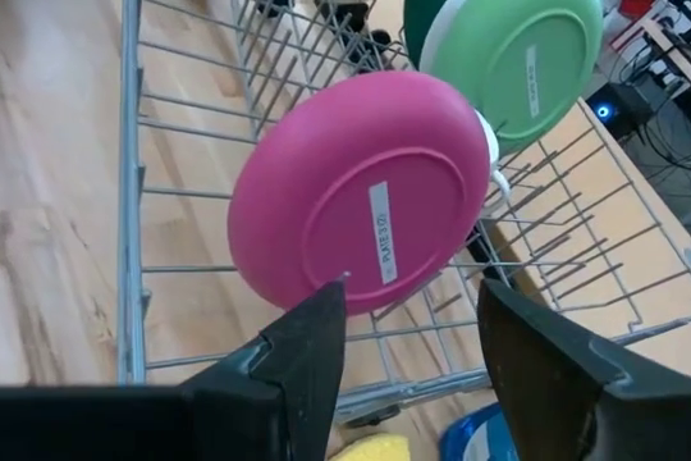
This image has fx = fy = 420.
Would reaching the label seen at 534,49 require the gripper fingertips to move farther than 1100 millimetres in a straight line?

no

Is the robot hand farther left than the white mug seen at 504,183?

yes

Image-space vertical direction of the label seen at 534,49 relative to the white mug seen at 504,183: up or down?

up

